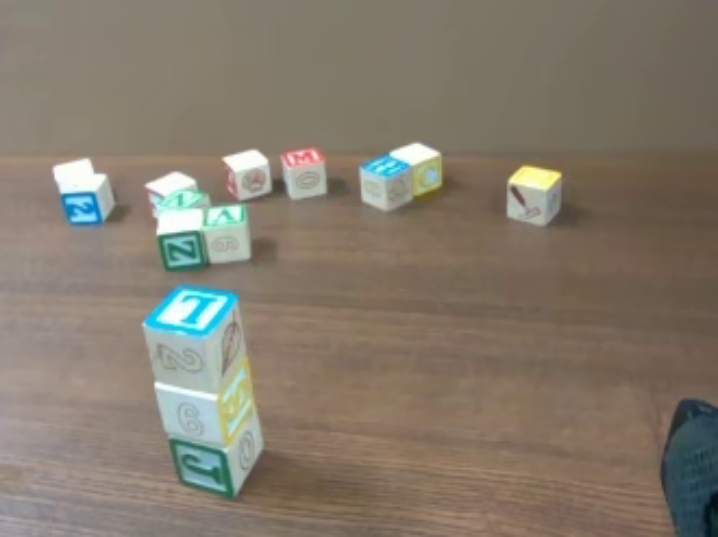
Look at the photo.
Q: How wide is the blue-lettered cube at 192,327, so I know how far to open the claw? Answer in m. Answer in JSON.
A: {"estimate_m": 0.040}
